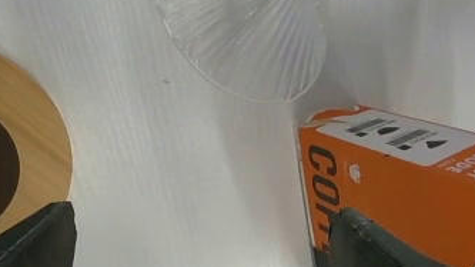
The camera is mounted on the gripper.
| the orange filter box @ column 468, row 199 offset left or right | right: 0.112 metres |
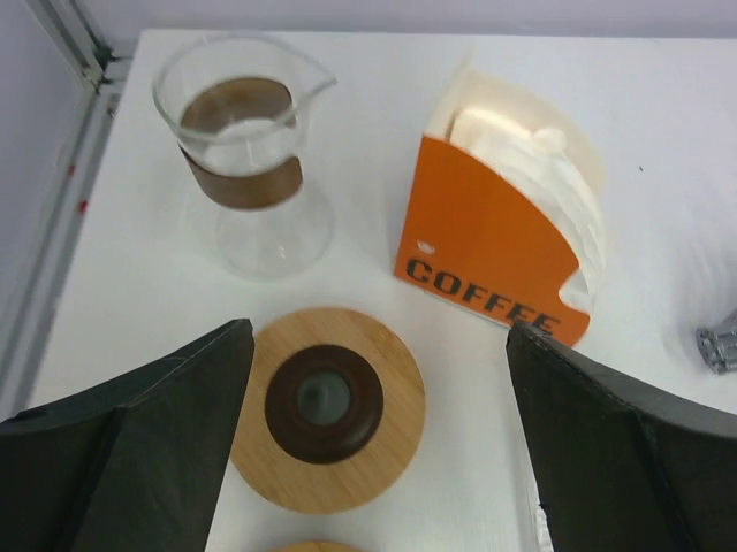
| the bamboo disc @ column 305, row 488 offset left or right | left: 0.038 metres |
